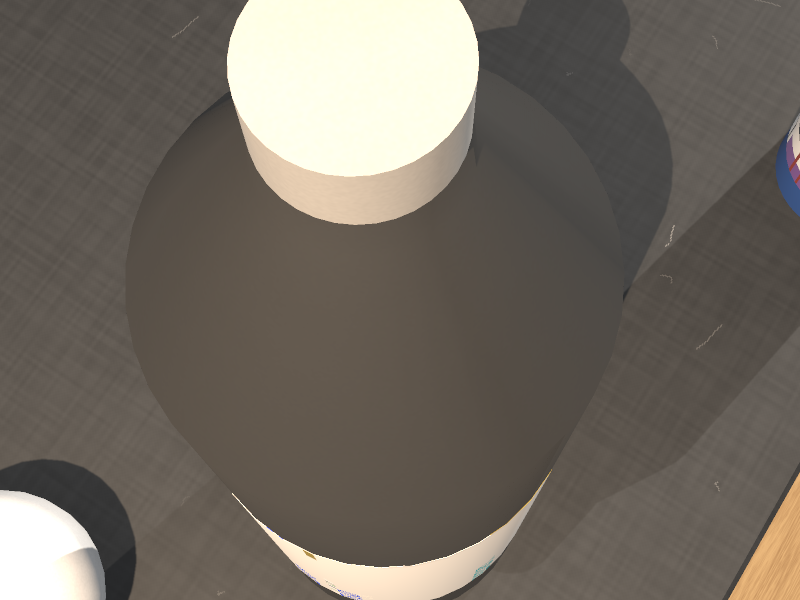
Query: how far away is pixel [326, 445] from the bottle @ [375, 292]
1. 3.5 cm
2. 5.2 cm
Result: 1.
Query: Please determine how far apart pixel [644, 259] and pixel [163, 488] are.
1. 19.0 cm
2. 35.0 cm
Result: 1.
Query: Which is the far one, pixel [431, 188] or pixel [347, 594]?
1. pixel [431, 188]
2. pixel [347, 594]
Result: 2.
